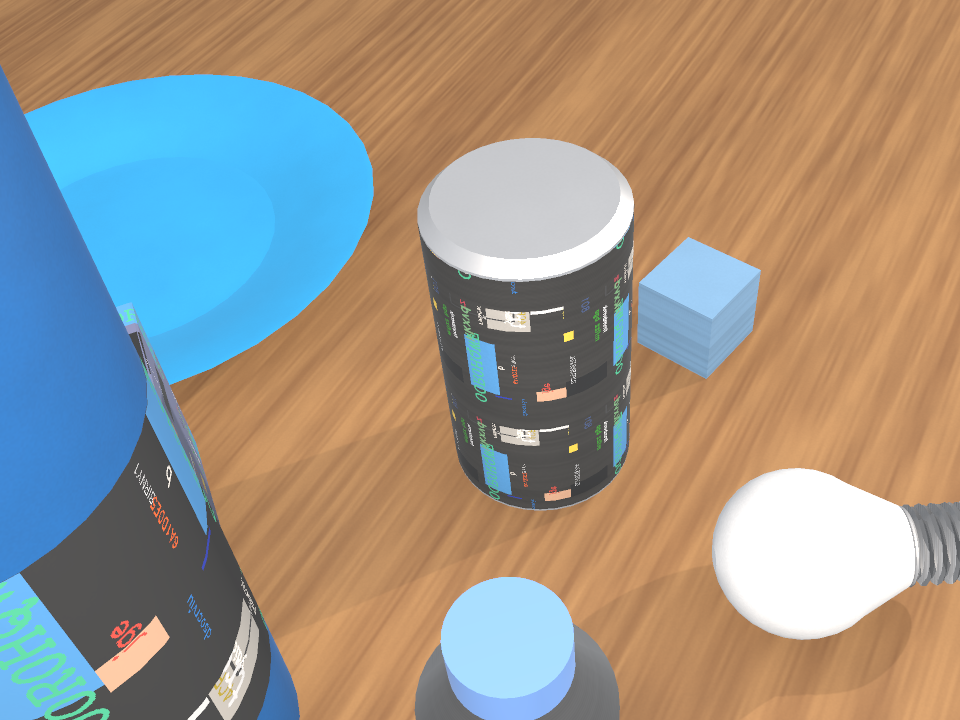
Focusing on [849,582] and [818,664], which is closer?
[849,582]

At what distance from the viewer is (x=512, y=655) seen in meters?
0.23

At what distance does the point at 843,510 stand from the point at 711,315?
106mm

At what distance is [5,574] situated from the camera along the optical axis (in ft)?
0.66

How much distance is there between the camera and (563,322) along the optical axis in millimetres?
315

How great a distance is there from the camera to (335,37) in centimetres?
63.2

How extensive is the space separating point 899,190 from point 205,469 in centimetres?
33.5

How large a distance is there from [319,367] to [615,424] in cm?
14.1

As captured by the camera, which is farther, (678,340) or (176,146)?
(176,146)

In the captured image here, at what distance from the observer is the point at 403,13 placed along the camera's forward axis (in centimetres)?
64.5

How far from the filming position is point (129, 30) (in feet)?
2.17

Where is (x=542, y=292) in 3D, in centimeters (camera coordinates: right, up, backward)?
(1.8, 1.9, -30.4)

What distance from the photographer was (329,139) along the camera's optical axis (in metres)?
0.53

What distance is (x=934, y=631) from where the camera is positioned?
0.34 m

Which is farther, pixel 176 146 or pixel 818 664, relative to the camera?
pixel 176 146

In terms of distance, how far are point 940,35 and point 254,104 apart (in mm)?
372

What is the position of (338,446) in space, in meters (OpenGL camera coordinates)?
(-0.056, -0.034, -0.417)
